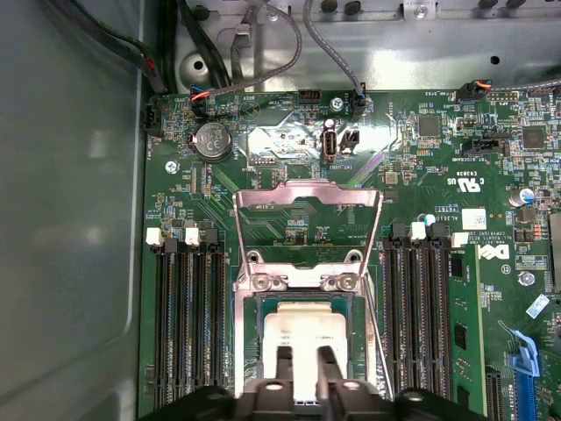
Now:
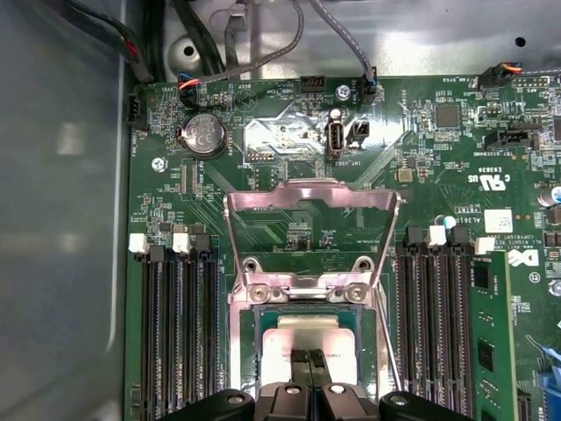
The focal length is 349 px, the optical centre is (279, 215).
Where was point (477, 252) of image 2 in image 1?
[453, 245]
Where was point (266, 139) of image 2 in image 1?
[268, 145]
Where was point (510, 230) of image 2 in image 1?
[484, 227]
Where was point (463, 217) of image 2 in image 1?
[442, 215]
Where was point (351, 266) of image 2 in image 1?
[343, 258]
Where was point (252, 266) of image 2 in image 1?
[255, 258]
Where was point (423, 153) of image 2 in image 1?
[408, 159]
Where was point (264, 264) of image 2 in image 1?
[265, 256]
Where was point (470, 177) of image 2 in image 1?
[449, 180]
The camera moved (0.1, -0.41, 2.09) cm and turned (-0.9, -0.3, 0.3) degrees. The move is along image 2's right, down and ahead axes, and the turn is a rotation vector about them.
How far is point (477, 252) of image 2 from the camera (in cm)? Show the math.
In image 1: (453, 245)
Lens distortion: small
With the camera's turn undone = (453, 245) rotated by (0.9, 0.3, -0.3) degrees = (455, 239)
Disparity in x = 455 - 477 = -22 px
Pixels from centre = 455 - 279 = 176 px
Depth = (focal length · move right - pixels from centre · move ahead) / disparity = (349 · 0.1 - 176 · 2.09) / (-22) = (34.9 - 367.84) / (-22) = -332.94 / (-22) = 15.1 cm
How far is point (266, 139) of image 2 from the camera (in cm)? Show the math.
In image 1: (268, 145)
Lens distortion: small
With the camera's turn undone = (268, 145) rotated by (0.9, 0.3, -0.3) degrees = (269, 139)
Disparity in x = 269 - 266 = 3 px, too small to triangulate
Estimated depth ≈ 17.7 cm
